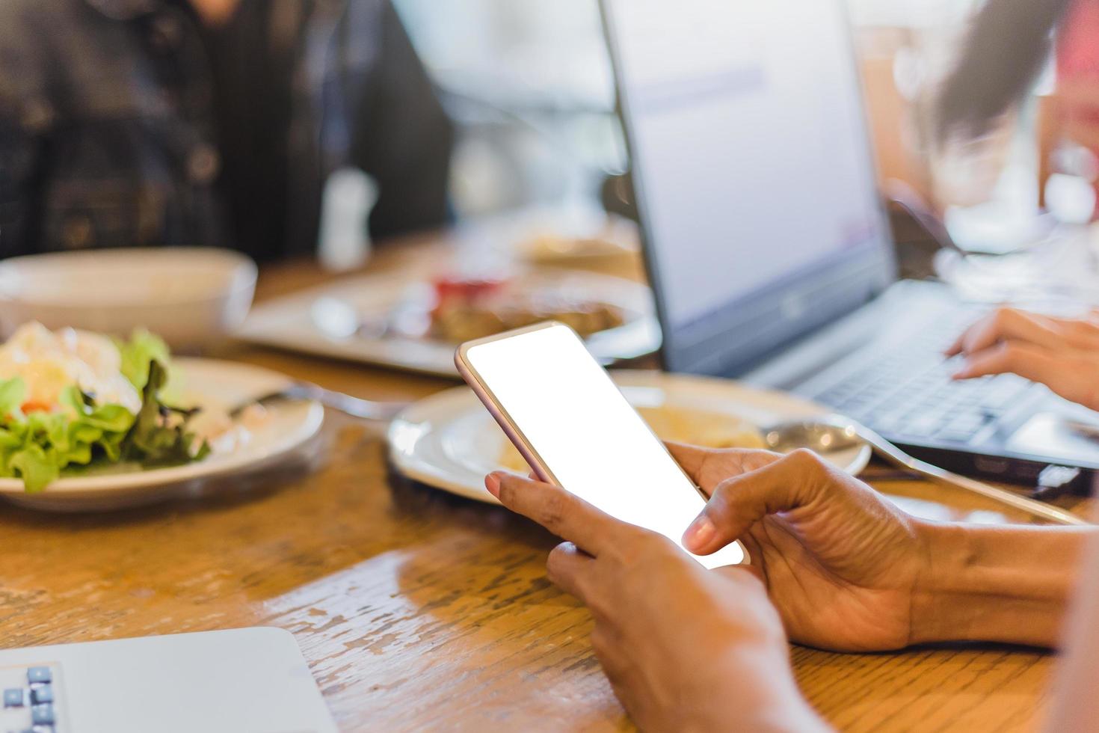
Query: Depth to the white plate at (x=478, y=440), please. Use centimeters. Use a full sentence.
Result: From the viewpoint of this photo, the white plate at (x=478, y=440) is 81.1 centimeters away.
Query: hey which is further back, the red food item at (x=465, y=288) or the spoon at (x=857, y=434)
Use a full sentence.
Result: Comparing the spoon at (x=857, y=434) and the red food item at (x=465, y=288), the more distant object is the red food item.
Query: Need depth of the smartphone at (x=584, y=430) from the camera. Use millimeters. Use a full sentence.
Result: From the viewpoint of this photo, the smartphone at (x=584, y=430) is 671 millimeters away.
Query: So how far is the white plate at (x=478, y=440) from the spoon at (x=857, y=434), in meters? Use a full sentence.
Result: Measured in 3D, the distance from the white plate at (x=478, y=440) to the spoon at (x=857, y=434) is 0.195 meters.
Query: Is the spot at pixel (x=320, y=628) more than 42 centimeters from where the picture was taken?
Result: Yes.
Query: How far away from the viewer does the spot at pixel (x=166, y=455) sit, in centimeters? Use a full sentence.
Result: The estimated depth of the spot at pixel (x=166, y=455) from the camera is 75.9 centimeters.
